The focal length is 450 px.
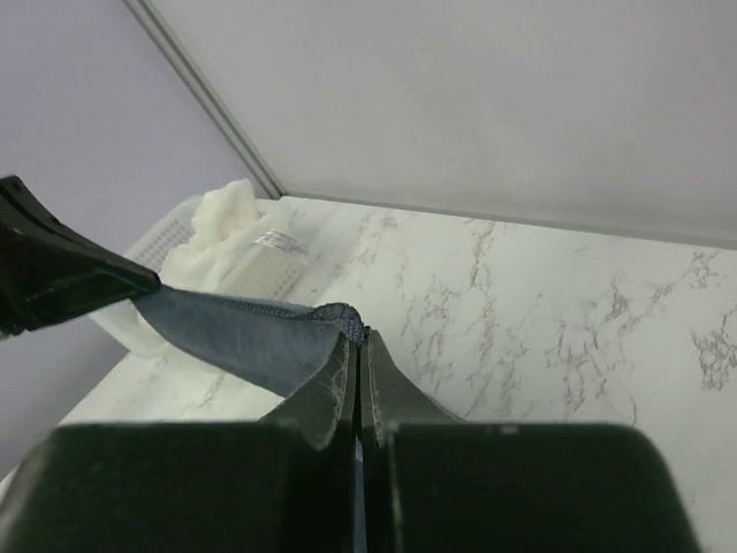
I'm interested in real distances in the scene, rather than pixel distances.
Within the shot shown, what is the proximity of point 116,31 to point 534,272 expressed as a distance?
723 mm

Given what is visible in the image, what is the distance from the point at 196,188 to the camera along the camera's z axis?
84.1 centimetres

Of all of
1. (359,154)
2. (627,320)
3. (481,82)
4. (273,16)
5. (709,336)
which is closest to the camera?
(709,336)

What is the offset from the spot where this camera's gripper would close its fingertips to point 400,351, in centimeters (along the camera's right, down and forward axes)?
(3.7, 5.8, 32.7)

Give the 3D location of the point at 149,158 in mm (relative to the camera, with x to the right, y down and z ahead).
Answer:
(-377, -207, 776)

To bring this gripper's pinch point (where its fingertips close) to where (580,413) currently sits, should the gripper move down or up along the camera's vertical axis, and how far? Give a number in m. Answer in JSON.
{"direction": "down", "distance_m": 0.085}

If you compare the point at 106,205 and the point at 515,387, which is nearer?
the point at 515,387

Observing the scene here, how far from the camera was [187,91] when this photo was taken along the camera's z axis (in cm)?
78.9

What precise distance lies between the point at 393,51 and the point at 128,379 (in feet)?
1.975

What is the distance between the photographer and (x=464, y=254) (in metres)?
0.533

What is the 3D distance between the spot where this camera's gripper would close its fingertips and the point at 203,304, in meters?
0.160

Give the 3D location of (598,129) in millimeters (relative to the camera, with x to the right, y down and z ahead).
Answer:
(209, -133, 402)

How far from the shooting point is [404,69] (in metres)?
0.489

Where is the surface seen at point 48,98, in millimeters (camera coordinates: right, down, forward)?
(-475, -268, 665)

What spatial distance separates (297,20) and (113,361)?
0.635 meters

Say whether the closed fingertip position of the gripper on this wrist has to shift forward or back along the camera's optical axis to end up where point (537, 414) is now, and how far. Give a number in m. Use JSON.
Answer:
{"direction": "forward", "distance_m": 0.214}

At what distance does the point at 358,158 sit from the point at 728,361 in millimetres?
501

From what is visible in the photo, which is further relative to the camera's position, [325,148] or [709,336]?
[325,148]

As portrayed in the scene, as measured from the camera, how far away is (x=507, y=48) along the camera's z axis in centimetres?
39.8

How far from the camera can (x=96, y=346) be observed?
0.773 metres

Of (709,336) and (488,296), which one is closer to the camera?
(709,336)

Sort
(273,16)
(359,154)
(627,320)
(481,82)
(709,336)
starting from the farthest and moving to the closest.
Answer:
(359,154) → (273,16) → (481,82) → (627,320) → (709,336)

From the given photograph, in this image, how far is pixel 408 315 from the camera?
1.667ft

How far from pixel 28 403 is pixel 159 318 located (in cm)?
59.8

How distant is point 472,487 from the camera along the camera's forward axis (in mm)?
31

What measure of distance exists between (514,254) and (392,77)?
241mm

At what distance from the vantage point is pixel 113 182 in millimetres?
746
